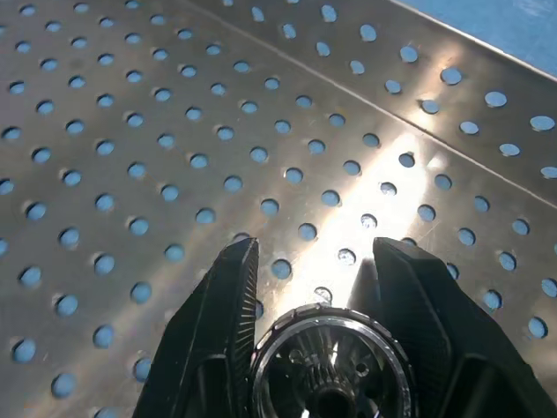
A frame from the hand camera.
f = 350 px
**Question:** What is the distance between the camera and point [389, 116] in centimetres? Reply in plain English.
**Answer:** From where the picture was taken, point [389, 116] is about 13.8 centimeters away.

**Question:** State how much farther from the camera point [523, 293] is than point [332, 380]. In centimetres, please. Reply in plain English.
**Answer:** The distance from the camera to point [523, 293] exceeds that to point [332, 380] by 3.9 centimeters.

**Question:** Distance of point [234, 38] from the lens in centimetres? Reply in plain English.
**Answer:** Along the camera's viewing axis, point [234, 38] is 15.1 centimeters out.

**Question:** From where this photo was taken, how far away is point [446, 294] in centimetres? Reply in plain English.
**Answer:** The picture puts point [446, 294] at a depth of 7.0 centimeters.

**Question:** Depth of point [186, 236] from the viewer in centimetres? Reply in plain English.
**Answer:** The estimated depth of point [186, 236] from the camera is 11.6 centimeters.

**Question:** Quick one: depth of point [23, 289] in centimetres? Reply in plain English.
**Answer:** The camera is separated from point [23, 289] by 10.6 centimeters.

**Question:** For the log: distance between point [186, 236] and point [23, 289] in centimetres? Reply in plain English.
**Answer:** The 3D distance between point [186, 236] and point [23, 289] comes to 5.2 centimeters.

